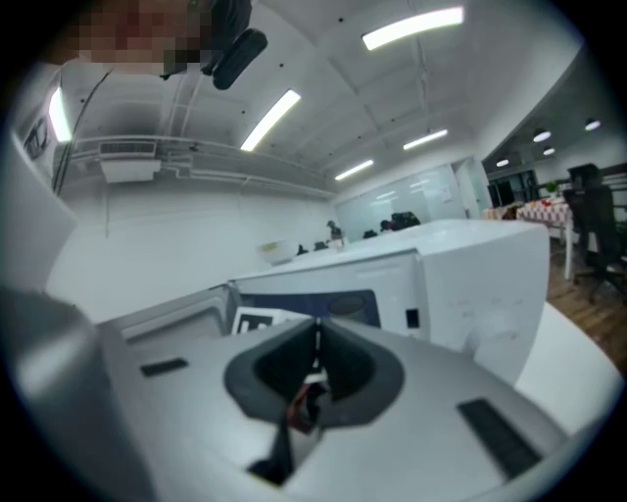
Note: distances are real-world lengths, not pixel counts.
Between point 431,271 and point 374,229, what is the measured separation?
553.2cm

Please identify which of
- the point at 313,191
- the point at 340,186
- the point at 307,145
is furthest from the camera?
the point at 340,186

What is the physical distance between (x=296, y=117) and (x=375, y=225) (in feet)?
13.722

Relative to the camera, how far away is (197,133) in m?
1.989

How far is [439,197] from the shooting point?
3.607 metres

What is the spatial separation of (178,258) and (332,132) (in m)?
4.585

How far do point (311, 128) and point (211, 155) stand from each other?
2410mm

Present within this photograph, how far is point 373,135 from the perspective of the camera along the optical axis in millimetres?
3585

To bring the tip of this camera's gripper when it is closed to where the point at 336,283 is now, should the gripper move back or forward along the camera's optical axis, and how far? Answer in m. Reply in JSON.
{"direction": "forward", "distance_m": 0.047}

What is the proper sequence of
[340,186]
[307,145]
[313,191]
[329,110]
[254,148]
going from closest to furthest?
[329,110] < [254,148] < [307,145] < [313,191] < [340,186]

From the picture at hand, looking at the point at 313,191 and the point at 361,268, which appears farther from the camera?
the point at 313,191

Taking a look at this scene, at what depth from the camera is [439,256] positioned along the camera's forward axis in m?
0.078

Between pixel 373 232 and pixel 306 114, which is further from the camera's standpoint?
pixel 373 232

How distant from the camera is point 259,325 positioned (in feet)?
0.432

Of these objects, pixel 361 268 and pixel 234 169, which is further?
pixel 234 169

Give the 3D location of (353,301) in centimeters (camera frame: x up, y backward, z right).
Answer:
(-11.2, -28.7, 7.6)

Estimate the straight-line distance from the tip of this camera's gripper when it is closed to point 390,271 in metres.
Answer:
0.081

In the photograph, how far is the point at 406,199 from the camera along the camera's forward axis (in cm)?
429.2

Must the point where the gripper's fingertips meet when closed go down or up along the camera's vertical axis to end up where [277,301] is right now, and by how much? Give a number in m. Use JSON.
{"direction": "down", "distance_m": 0.093}

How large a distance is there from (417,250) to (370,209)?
18.314 ft

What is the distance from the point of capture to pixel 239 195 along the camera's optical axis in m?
3.161

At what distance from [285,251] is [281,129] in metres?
3.905

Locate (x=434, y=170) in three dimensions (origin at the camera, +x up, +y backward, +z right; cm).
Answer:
(239.8, -354.2, 368.7)

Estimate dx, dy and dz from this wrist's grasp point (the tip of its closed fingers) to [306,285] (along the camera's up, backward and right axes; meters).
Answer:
(0.006, -0.070, -0.005)

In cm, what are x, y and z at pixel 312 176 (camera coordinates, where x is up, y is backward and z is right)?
(252.3, -499.8, -14.1)

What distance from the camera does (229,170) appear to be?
281.3 centimetres

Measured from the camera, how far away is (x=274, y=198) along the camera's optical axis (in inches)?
155.21
